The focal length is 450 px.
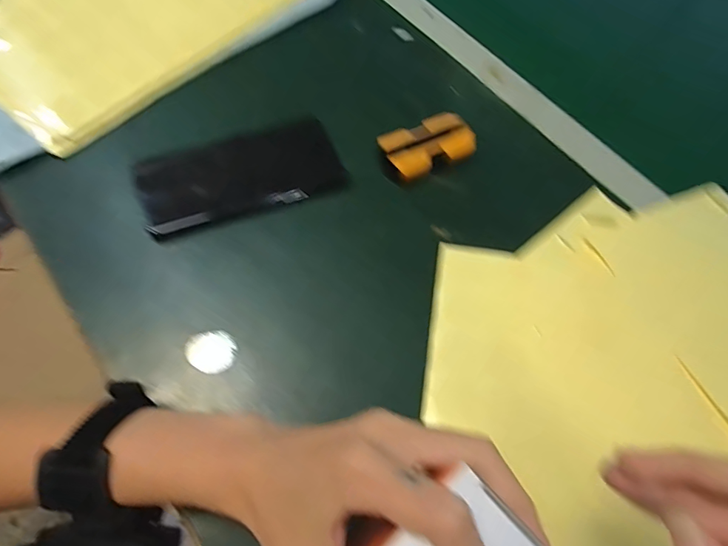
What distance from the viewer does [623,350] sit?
0.304 m

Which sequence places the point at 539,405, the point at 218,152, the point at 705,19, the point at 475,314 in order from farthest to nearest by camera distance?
the point at 705,19 > the point at 218,152 > the point at 475,314 > the point at 539,405

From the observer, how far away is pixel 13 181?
1.135 feet

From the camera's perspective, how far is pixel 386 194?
1.165 ft

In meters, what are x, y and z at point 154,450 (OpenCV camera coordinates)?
(-0.103, 0.087, 0.221)

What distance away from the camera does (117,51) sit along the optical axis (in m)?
0.388

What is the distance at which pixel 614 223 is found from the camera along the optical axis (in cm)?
36.6

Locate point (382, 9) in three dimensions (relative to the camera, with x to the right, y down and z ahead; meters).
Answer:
(0.019, -0.272, 0.463)

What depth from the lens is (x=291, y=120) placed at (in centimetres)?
37.2

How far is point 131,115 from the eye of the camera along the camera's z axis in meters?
0.382

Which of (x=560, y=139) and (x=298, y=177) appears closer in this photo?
(x=298, y=177)

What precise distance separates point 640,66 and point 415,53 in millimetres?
542

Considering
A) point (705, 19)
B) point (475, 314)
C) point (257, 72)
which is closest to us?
point (475, 314)

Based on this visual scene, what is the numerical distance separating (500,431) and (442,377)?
0.156ft

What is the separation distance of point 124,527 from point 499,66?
47.5 centimetres

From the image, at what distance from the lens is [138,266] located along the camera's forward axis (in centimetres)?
32.1

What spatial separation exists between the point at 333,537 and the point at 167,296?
0.668 ft

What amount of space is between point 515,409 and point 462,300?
80mm

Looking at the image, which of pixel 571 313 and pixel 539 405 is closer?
pixel 539 405

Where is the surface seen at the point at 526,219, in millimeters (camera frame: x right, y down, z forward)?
(129, -43, 356)

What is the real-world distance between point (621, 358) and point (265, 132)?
311 mm

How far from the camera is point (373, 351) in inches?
12.16

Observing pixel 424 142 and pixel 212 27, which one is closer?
pixel 424 142
